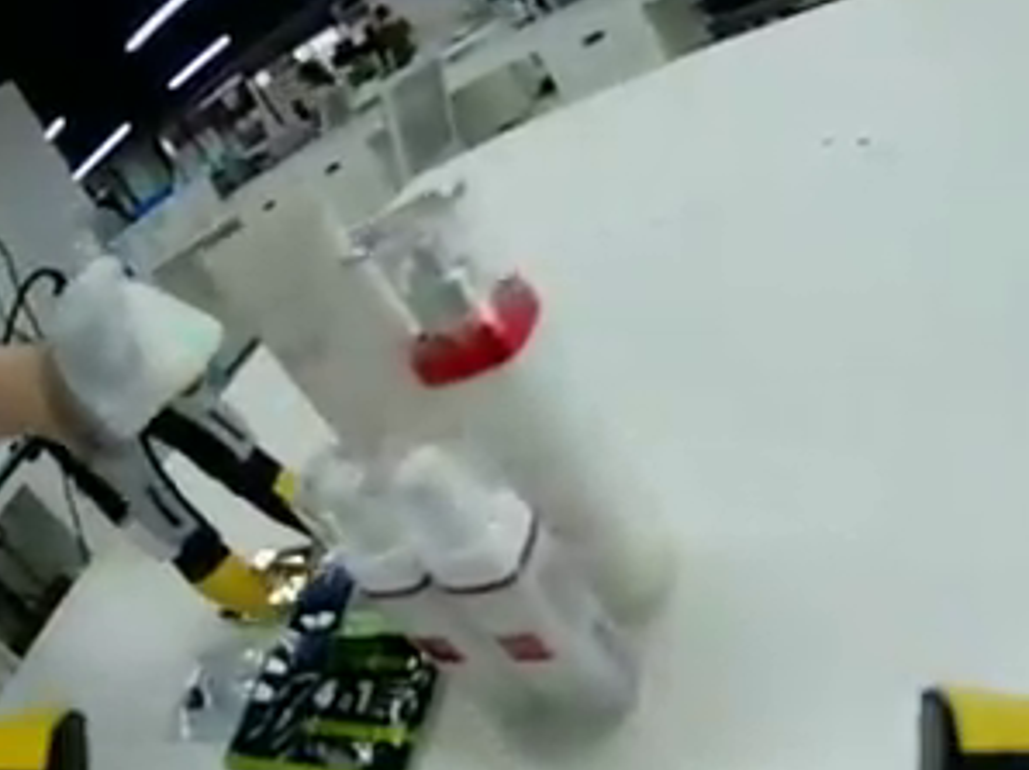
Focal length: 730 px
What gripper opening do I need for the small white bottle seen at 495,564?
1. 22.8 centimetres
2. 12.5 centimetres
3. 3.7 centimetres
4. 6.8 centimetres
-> 3
